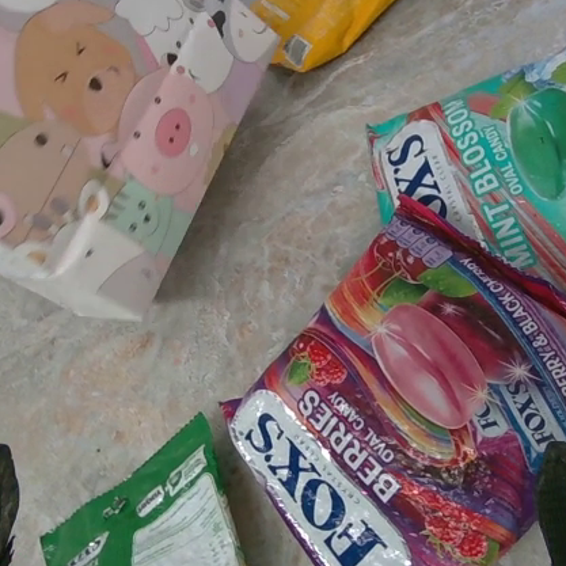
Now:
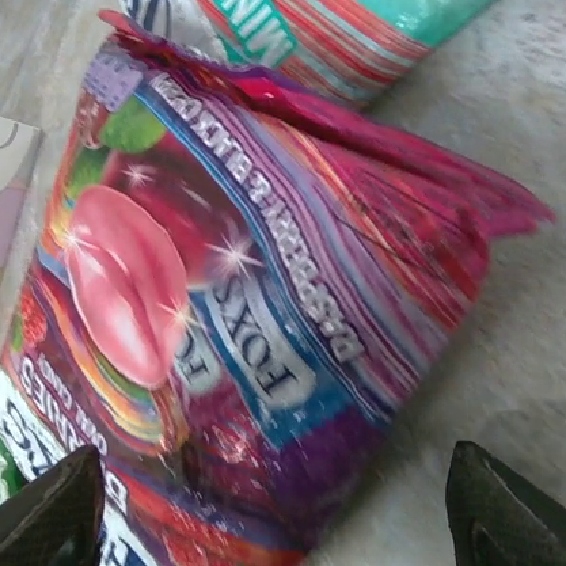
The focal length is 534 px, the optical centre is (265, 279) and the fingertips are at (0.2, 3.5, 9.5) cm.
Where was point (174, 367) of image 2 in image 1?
[472, 420]
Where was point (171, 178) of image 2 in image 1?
[476, 318]
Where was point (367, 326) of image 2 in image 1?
out of view
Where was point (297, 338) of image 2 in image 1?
[562, 420]
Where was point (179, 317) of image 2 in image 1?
[480, 394]
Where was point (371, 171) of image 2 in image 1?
out of view
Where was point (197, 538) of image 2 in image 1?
[457, 518]
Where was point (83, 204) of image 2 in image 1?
[397, 312]
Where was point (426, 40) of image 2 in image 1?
out of view
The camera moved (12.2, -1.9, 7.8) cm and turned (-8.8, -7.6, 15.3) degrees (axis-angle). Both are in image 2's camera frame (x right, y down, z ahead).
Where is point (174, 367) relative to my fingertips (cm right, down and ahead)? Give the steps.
Same point in image 1: (472, 420)
Lens distortion: small
Corrected for the turn = (472, 420) rotated by (8.8, 7.6, -15.3) degrees = (573, 271)
Parallax in x = 573 - 174 = 399 px
Pixels from centre = 573 - 265 = 308 px
Depth = (focal length * move right - pixels from centre * move ahead) / parallax = (534 * 12.2 - 308 * 7.8) / 399 = (6514.8 - 2402.4) / 399 = 4112.4 / 399 = 10.3 cm
Right of the camera = (x - centre x) * depth / focal length = (174 - 265) * 10.3 / 534 = -1.8 cm
Down from the camera = (y - centre y) * depth / focal length = (367 - 279) * 10.3 / 534 = 1.7 cm
From the fingertips = (right, down, depth) - fingertips = (-1.8, 1.7, 10.3) - (0.2, 3.5, 9.5) = (-2.0, -1.8, 0.8) cm
Between the fingers? maybe
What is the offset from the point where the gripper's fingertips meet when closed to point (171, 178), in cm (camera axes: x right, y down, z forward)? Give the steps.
Same point in image 1: (476, 318)
Lens distortion: small
Corrected for the turn = (476, 318) rotated by (8.8, 7.6, -15.3) degrees = (556, 165)
Parallax in x = 556 - 171 = 385 px
Pixels from centre = 556 - 265 = 291 px
Depth = (focal length * move right - pixels from centre * move ahead) / parallax = (534 * 12.2 - 291 * 7.8) / 385 = (6514.8 - 2269.8) / 385 = 4245 / 385 = 11.0 cm
Right of the camera = (x - centre x) * depth / focal length = (171 - 265) * 11.0 / 534 = -1.9 cm
Down from the camera = (y - centre y) * depth / focal length = (178 - 279) * 11.0 / 534 = -2.1 cm
From the fingertips = (right, down, depth) - fingertips = (-1.9, -2.1, 11.0) - (0.2, 3.5, 9.5) = (-2.1, -5.6, 1.5) cm
Between the fingers? no
